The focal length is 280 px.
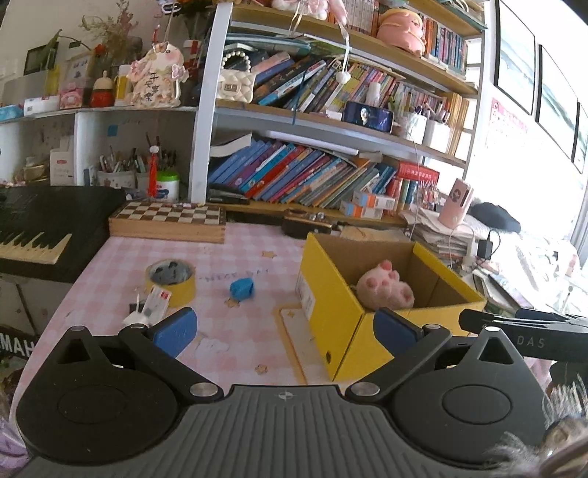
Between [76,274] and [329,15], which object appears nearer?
[76,274]

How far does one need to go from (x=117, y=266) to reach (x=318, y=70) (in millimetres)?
726

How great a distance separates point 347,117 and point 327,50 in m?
0.213

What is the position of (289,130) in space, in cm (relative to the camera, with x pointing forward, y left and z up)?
(82.9, -1.6, 36.6)

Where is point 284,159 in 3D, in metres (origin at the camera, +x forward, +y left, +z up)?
(0.803, -0.002, 0.257)

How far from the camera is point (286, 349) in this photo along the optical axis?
363 millimetres

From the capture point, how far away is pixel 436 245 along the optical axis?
746mm

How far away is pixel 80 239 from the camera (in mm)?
469

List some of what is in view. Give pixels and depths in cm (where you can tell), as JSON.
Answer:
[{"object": "small blue block", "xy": [242, 289], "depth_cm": 44.1}, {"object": "pink checked tablecloth", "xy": [257, 257], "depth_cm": 59.3}, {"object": "wooden chessboard case", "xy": [169, 223], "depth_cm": 57.9}, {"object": "black keyboard", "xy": [44, 228]}]

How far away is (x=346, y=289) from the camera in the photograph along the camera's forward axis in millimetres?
308

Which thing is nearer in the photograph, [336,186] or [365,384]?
[365,384]

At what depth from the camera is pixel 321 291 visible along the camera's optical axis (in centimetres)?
38.0

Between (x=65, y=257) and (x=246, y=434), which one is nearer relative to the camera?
(x=246, y=434)

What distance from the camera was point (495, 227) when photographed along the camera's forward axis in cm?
115.1

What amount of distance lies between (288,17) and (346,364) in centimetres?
79.4

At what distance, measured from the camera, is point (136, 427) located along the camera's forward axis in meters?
0.042

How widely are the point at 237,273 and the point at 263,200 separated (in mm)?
372

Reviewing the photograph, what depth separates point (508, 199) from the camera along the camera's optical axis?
4.423 feet
